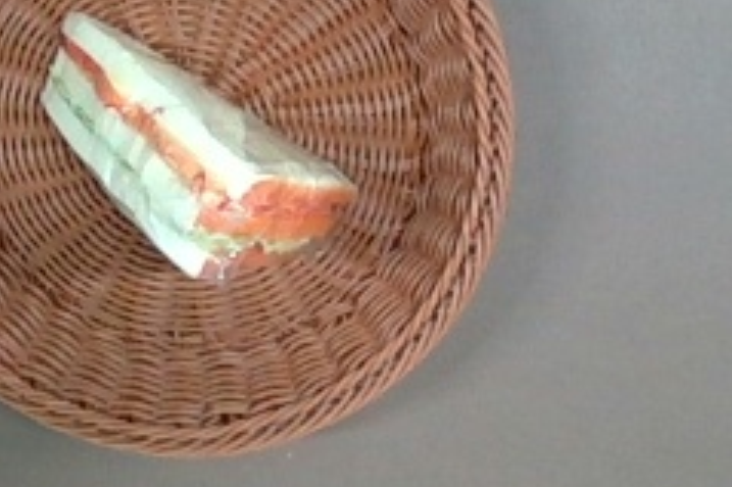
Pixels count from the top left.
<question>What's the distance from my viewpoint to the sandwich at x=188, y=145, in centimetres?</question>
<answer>About 46.8 centimetres.</answer>
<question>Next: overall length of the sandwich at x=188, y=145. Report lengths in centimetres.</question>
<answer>I make the sandwich at x=188, y=145 about 13.9 centimetres.</answer>
